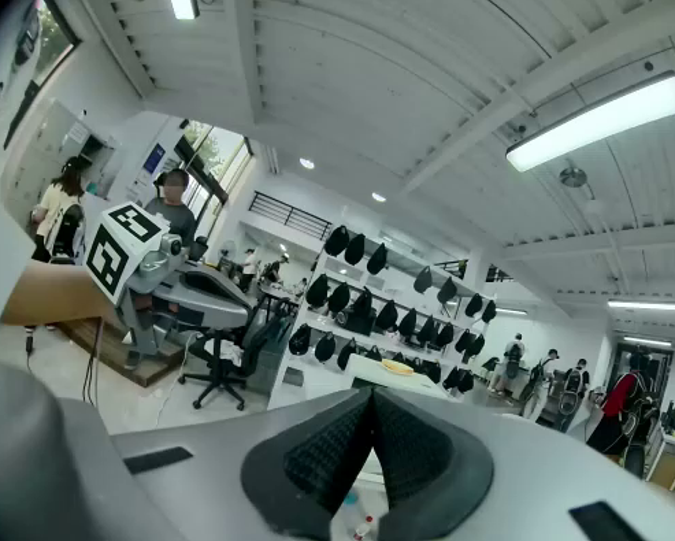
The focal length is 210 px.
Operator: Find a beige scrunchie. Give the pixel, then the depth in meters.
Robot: Not in this picture
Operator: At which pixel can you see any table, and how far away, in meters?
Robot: 379,375, 0.75 m
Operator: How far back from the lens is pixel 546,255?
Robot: 1.92 m
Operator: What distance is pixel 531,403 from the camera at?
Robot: 2.60 m
